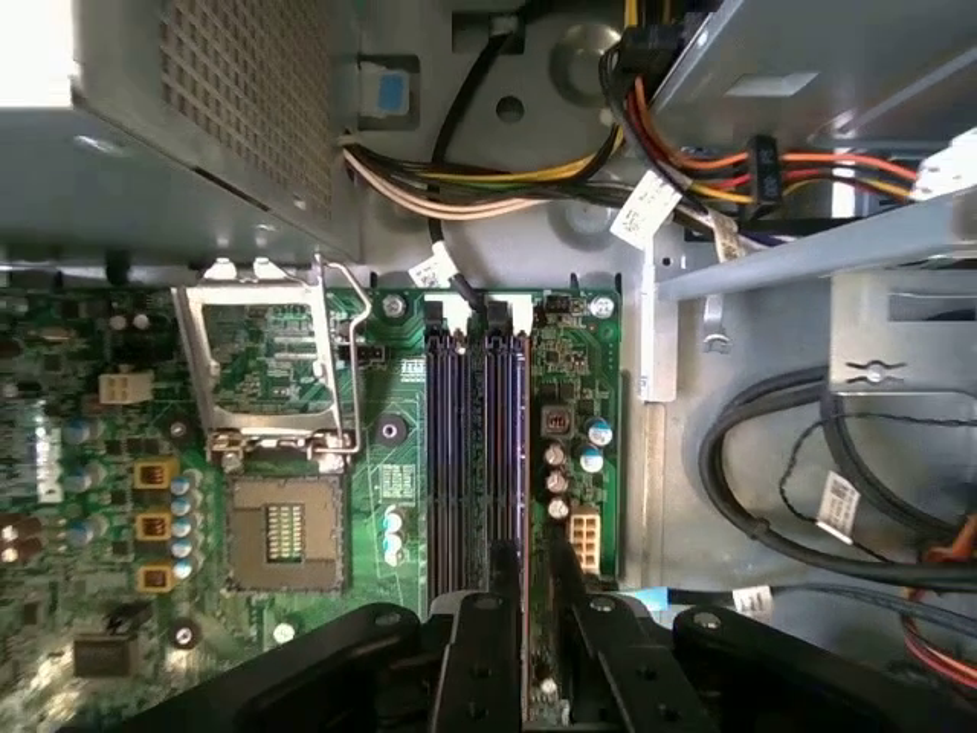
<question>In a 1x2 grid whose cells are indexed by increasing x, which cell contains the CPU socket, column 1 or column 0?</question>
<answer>column 0</answer>
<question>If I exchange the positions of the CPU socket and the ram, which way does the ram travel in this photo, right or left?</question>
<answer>left</answer>
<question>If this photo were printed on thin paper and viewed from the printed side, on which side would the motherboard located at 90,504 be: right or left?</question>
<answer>left</answer>
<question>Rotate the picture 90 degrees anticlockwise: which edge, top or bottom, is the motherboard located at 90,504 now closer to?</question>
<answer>bottom</answer>
